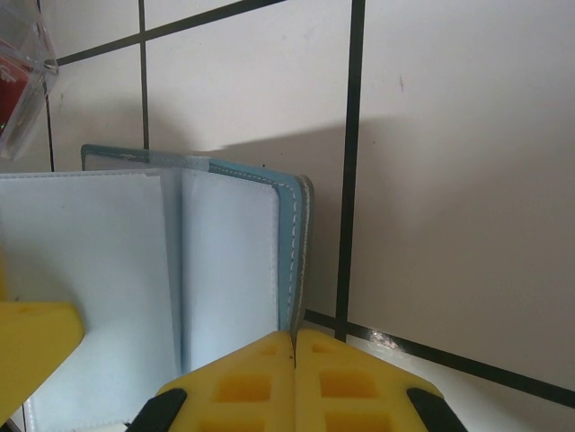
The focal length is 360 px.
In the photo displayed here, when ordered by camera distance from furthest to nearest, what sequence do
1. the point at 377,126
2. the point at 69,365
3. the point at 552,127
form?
the point at 69,365, the point at 377,126, the point at 552,127

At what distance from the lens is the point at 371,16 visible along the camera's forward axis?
93mm

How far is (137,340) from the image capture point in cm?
12.6

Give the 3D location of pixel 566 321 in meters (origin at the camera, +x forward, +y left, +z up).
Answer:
(0.076, -0.061, -0.022)

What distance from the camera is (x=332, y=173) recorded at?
10.5cm

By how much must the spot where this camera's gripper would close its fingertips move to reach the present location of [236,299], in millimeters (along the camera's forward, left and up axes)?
(22, 18, 9)

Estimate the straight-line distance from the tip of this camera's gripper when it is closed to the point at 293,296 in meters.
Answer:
0.015

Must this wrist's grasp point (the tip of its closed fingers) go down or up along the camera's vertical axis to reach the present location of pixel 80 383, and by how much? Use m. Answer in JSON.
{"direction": "down", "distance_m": 0.024}

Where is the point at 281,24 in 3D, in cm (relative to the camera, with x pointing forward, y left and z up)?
(10.9, 0.2, 6.0)

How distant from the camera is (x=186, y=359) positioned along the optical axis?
0.139 m

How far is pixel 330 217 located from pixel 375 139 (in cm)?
2.6

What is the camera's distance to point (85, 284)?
11.8cm

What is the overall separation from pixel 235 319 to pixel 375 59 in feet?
0.288

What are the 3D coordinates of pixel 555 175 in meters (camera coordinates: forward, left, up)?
(0.074, -0.057, 0.009)

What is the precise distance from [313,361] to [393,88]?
0.069 m

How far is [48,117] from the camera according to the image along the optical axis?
211 millimetres

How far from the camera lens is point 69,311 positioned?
117 mm

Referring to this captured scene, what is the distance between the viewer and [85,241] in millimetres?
114

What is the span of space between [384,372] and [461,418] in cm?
4.2

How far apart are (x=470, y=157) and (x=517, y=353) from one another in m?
0.047

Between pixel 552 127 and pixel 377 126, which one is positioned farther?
pixel 377 126

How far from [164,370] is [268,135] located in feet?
0.307

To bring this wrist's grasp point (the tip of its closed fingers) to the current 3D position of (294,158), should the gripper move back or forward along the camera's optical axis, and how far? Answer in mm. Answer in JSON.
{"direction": "forward", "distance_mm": 19}

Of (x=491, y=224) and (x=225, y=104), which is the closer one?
(x=491, y=224)

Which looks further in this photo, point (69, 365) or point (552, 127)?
point (69, 365)

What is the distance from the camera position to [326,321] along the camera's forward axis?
11.2 cm

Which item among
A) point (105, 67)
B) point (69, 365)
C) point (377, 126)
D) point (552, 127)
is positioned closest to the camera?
point (552, 127)
